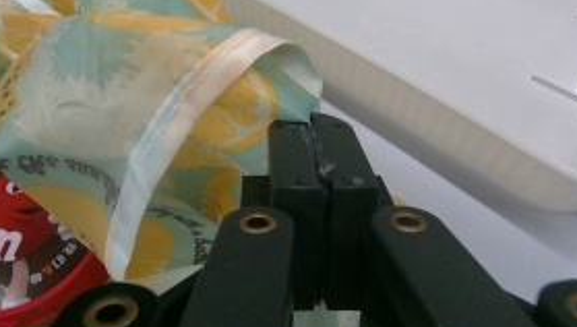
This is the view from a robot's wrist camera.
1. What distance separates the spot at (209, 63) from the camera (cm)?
9.4
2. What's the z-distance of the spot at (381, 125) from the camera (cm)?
24.0
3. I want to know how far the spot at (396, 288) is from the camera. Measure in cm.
6.6
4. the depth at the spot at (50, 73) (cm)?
9.8
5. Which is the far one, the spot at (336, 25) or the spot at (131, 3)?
spot at (336, 25)
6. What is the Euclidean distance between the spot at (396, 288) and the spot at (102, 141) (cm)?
6.5
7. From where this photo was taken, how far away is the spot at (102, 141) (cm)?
9.3
